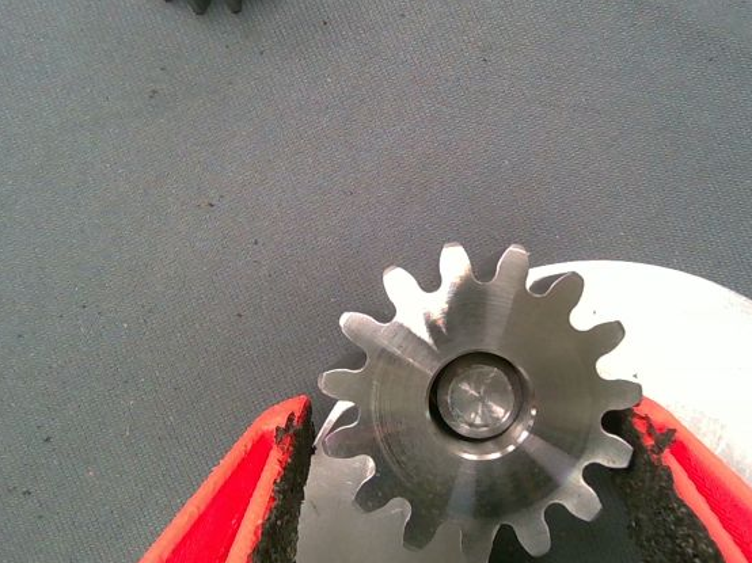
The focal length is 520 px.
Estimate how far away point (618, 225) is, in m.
0.120
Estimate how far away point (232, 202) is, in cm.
11.9
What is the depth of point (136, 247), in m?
0.119
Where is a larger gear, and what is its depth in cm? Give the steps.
Position in the image: (481, 396)
Opposite edges: (447, 522), (520, 248)
Apparent span = sqrt((520 - 447)^2 + (522 - 248)^2) = 284 px
Actual span ≈ 4.4 cm
Depth = focal length * actual span / apparent span = 520 * 4.4 / 284 = 8.1 cm
